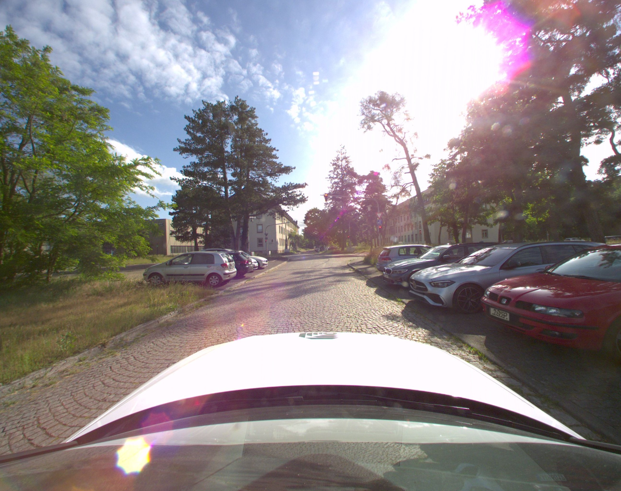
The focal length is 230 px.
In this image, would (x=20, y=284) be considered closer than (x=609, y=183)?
Yes

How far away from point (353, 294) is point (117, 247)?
1160 cm

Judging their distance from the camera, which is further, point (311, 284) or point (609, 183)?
point (609, 183)

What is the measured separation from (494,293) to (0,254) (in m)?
16.7

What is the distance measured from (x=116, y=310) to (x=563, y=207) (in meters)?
17.6

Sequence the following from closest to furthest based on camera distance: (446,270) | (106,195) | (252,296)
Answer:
(446,270), (252,296), (106,195)

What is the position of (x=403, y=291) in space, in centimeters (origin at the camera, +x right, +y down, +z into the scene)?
(295, 156, 770)

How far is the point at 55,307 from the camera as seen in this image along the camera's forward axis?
6.55 m

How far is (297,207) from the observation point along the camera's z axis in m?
31.9

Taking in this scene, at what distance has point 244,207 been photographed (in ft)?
99.1

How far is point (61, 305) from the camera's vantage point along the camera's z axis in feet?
21.7

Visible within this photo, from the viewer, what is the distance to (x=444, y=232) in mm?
58145

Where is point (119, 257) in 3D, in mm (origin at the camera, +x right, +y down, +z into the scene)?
(-7834, 536, 9307)

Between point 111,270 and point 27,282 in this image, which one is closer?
point 27,282

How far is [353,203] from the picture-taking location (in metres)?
48.7

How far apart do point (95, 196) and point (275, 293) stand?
25.9 ft

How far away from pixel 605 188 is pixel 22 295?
2296 cm

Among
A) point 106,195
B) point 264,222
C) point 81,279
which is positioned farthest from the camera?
point 264,222

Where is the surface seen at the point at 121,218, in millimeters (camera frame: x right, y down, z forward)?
(-7836, -1048, 9432)

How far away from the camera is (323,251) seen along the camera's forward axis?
5474cm

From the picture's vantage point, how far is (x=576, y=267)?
3764mm

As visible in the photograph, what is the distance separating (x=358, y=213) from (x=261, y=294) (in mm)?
39827

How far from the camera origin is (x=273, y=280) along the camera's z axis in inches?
453
